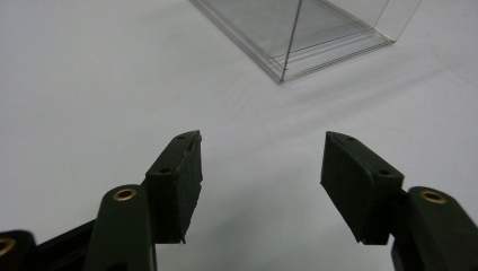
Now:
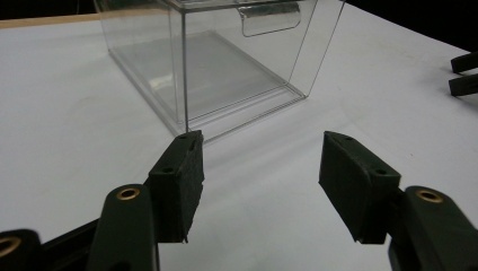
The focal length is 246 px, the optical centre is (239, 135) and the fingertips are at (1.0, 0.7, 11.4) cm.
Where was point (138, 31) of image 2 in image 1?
out of view
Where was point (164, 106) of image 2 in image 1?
[250, 43]
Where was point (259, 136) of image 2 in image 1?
[348, 75]
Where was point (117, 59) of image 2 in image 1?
[197, 2]
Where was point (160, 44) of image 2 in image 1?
out of view
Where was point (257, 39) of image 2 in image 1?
out of view
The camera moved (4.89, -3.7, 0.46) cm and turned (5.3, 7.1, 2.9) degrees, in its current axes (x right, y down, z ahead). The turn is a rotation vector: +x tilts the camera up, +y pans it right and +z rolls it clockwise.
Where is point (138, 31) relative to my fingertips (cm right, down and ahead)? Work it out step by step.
Same point in image 1: out of view, so can't triangulate
Depth ≈ 19.3 cm
Right of the camera ≈ -8.0 cm
Down from the camera ≈ -8.3 cm
Offset = (right, down, depth) − fingertips = (-8.0, -8.3, 19.3) − (1.0, 0.7, 11.4) = (-9.0, -9.0, 7.9) cm
Would closing now pinch that exact spot? no
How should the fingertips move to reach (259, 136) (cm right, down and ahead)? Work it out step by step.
Same point in image 1: (348, 75)
Lens distortion: small
Without the rotation = (348, 75) rotated by (-5.3, -7.1, -2.9) degrees = (309, 96)
Disparity in x = 309 − 259 = 50 px
Pixels from centre = 309 − 239 = 70 px
Depth = (focal length × move right − pixels from centre × move ahead) / disparity = (246 × 4.89 − 70 × 0.46) / 50 = (1202.94 − 32.2) / 50 = 1170.74 / 50 = 23.4 cm
Right of the camera = (x − centre x) × depth / focal length = (259 − 239) × 23.4 / 246 = 1.9 cm
Down from the camera = (y − centre y) × depth / focal length = (136 − 135) × 23.4 / 246 = 0.1 cm
Offset = (right, down, depth) − fingertips = (1.9, 0.1, 23.4) − (1.0, 0.7, 11.4) = (0.9, -0.6, 12.0) cm
Would closing now pinch that exact spot? no
